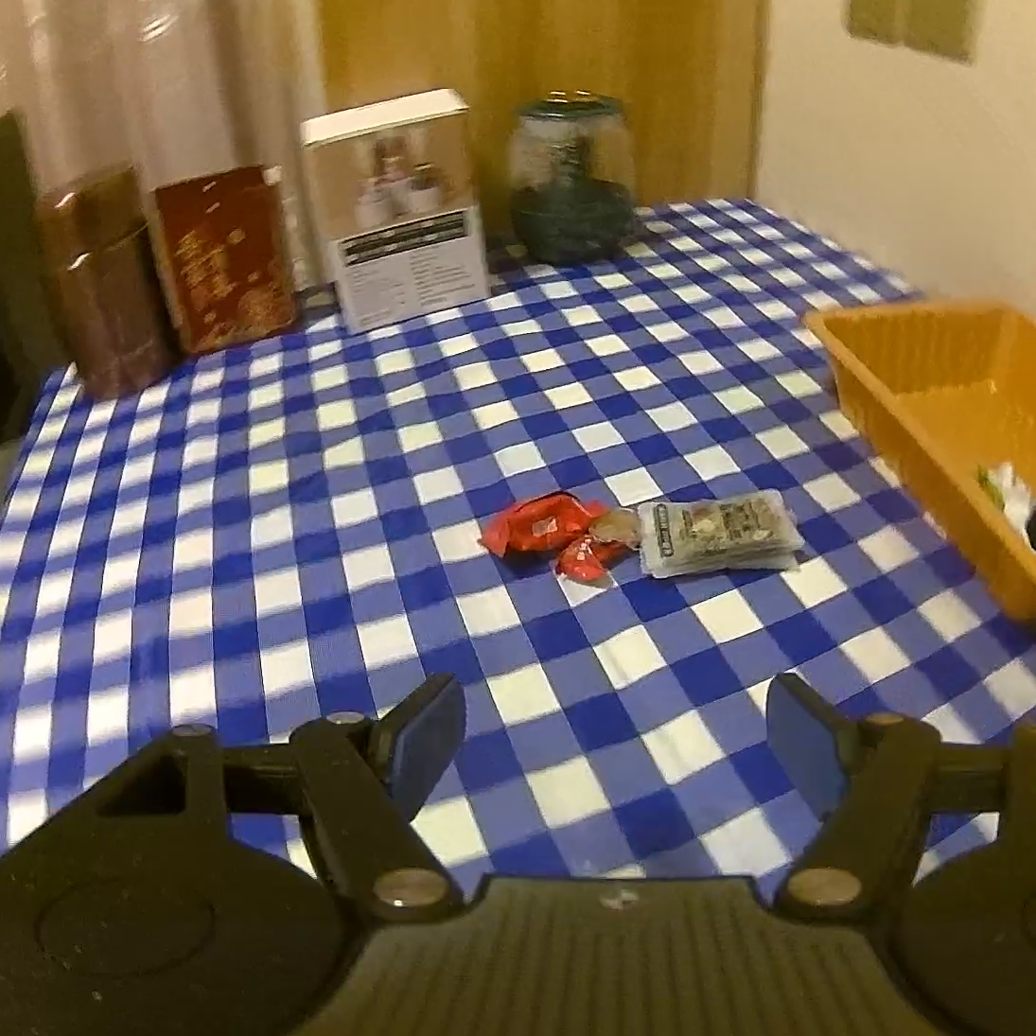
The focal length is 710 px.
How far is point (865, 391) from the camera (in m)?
0.424
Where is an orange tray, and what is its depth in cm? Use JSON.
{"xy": [955, 391], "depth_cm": 51.1}
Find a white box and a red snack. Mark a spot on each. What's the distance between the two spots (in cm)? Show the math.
White box: at (387, 168), depth ≈ 50.7 cm
Red snack: at (544, 523), depth ≈ 37.6 cm
Gap in the image plane ≈ 32.0 cm
Depth gap = 50.7 − 37.6 = 13.1 cm
Straight-line distance = √(gap in the image plane² + depth gap²) = √(32.0² + 13.1²) = 34.6 cm
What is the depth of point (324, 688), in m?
0.320
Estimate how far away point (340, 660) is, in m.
0.332
